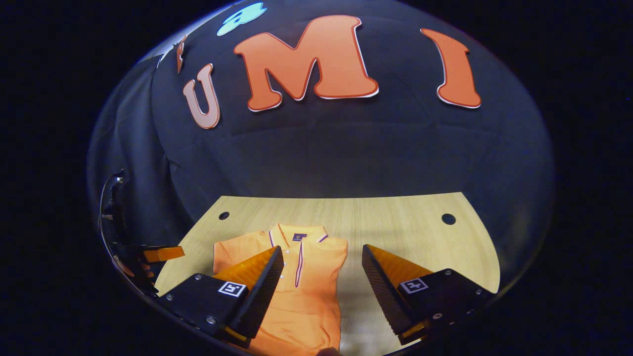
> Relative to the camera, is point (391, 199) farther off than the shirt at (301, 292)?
Yes
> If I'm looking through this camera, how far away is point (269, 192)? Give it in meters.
0.614
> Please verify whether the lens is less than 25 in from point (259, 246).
Yes
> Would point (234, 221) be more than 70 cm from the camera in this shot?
No
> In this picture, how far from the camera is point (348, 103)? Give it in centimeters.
32.8
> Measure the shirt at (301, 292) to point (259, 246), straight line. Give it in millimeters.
198
